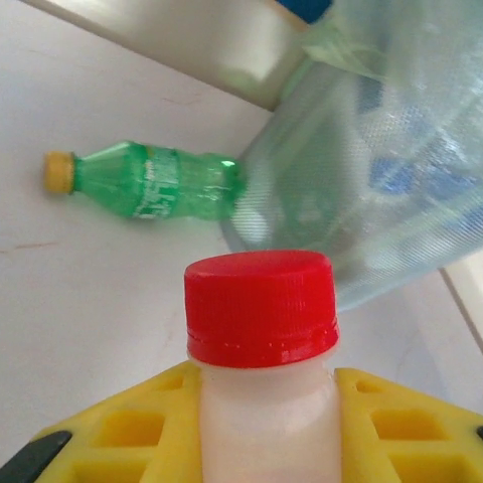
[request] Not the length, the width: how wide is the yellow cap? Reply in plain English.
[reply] That'd be about 0.8 in.
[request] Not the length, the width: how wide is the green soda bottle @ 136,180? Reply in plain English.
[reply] That'd be about 2.2 in.
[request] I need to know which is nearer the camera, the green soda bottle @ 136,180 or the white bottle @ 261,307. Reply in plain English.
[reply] I'd say the white bottle.
